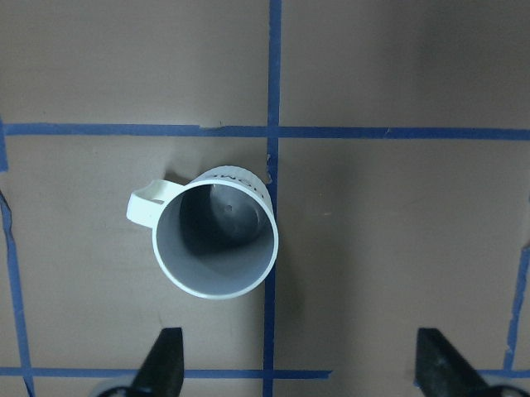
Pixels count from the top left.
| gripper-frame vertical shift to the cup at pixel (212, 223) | up by 1.4 centimetres |
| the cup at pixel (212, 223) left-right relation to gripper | left |
